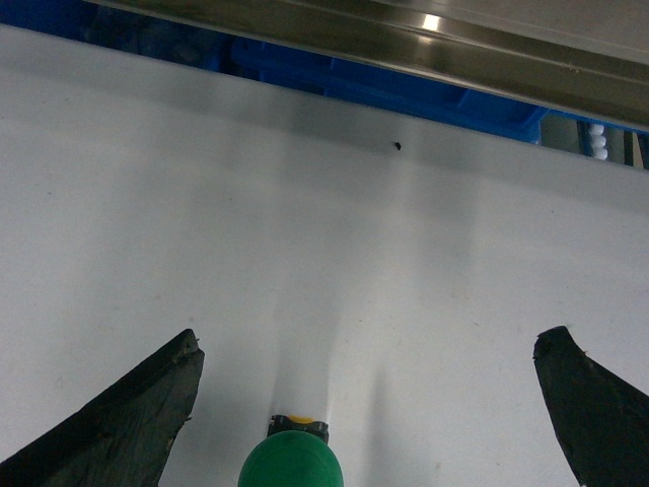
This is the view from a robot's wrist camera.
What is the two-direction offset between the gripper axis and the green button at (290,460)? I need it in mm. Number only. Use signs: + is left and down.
[25, 67]
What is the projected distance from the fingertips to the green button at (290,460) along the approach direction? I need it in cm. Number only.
1.1
